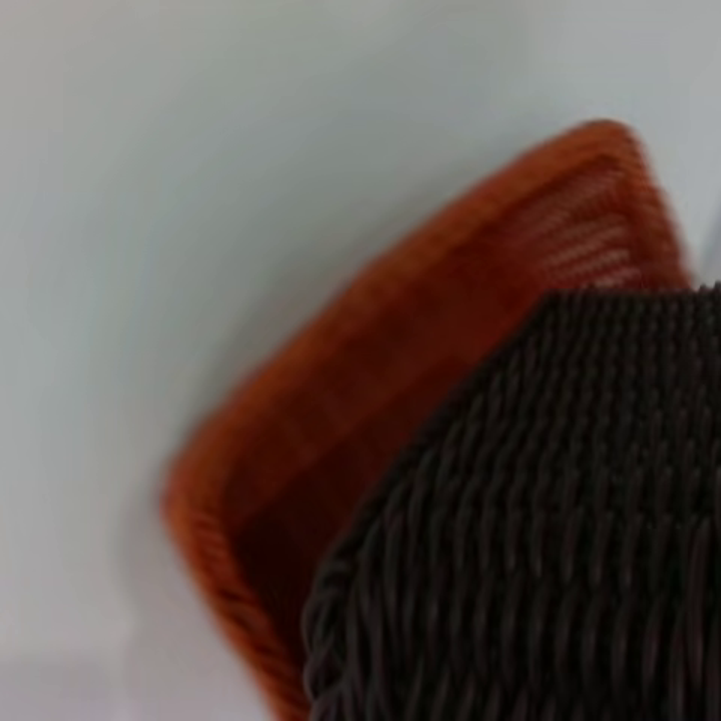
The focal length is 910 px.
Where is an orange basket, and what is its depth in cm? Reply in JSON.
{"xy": [367, 406], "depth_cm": 43.5}
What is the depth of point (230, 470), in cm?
38.4
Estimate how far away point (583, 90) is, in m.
0.54
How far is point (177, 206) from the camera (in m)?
0.38
